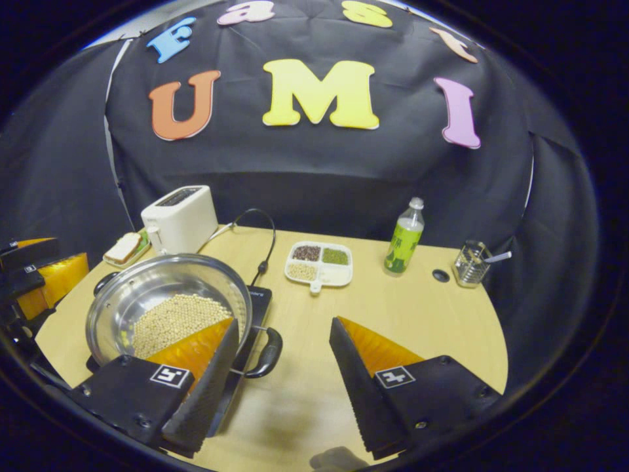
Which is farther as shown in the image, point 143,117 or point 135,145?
point 135,145

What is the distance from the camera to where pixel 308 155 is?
0.60 meters

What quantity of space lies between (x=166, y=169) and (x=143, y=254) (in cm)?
37.8

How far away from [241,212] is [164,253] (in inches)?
13.29

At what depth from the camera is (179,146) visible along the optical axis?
0.55 metres

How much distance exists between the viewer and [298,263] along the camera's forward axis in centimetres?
49.3

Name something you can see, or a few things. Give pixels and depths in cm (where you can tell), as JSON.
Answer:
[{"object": "pot", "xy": [157, 295], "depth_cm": 27.0}, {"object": "black cable", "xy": [263, 267]}, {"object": "cooktop", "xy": [259, 301], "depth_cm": 34.2}]

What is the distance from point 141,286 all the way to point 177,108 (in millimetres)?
654

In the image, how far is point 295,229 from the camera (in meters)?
0.73

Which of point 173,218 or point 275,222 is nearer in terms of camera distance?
point 173,218

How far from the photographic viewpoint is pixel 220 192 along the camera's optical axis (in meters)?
0.66

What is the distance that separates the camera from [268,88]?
489 millimetres

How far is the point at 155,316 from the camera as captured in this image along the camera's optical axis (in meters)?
0.24

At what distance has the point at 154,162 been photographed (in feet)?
1.86

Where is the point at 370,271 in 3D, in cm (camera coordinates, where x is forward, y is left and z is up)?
(51.4, -14.5, -9.9)

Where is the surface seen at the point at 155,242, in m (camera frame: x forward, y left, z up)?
(0.398, 0.380, -0.017)

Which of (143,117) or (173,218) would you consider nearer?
(173,218)

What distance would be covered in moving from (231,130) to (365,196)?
1.616 feet
